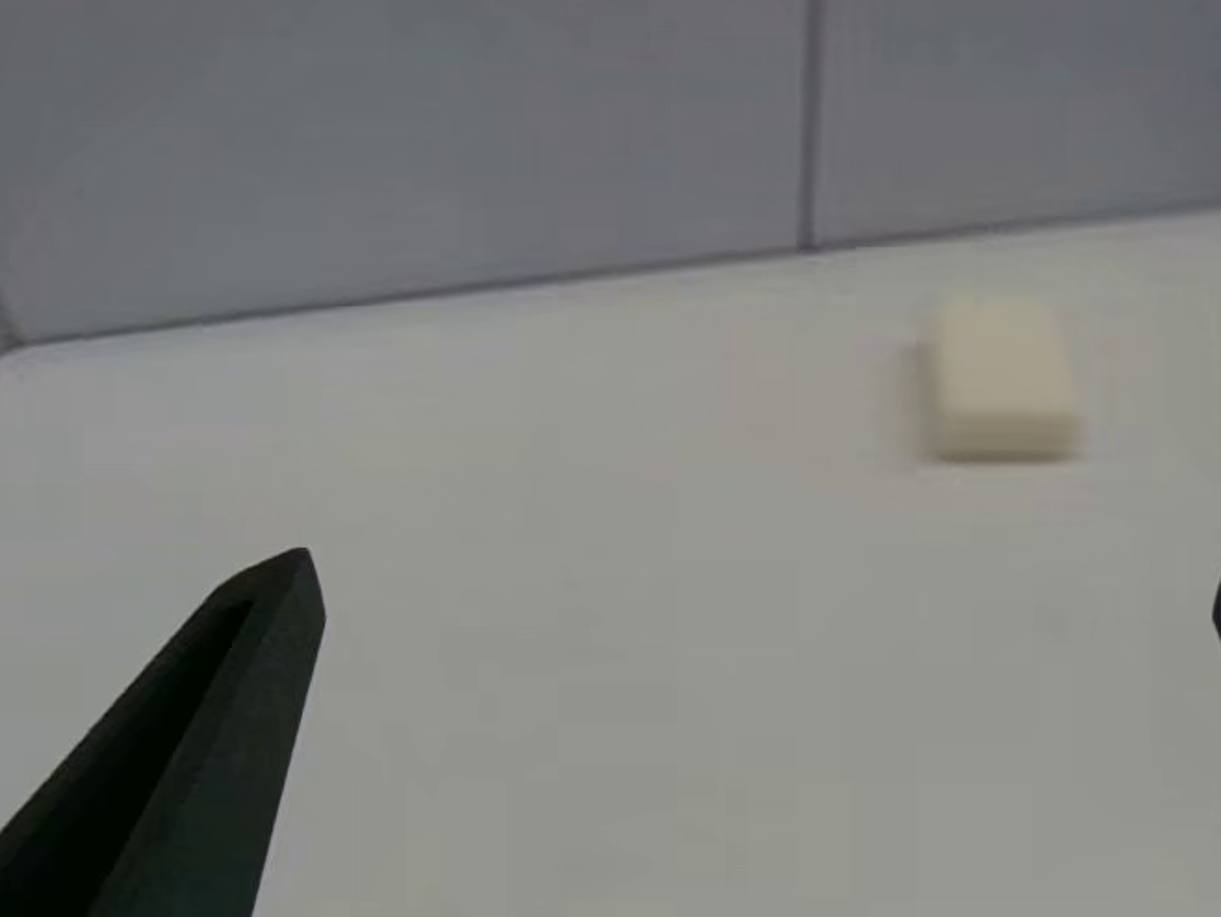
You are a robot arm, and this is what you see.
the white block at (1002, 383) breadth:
5.8 cm
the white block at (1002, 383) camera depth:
50.0 cm
